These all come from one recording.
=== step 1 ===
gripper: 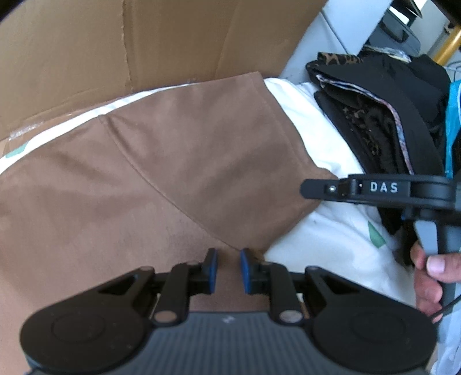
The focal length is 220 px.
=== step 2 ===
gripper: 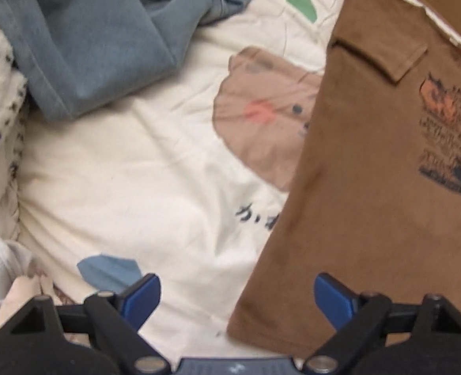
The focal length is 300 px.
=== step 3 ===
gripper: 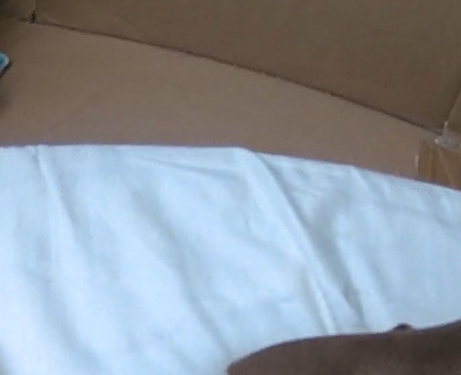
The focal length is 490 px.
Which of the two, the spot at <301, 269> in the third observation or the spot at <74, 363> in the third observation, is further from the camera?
spot at <301, 269> in the third observation
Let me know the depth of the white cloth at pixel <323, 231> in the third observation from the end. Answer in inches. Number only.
7.4
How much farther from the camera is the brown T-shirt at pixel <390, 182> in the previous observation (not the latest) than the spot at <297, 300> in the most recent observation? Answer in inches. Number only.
4.8
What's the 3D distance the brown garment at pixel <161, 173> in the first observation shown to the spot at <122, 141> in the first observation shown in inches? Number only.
2.1
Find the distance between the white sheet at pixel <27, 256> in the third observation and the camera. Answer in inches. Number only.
7.3
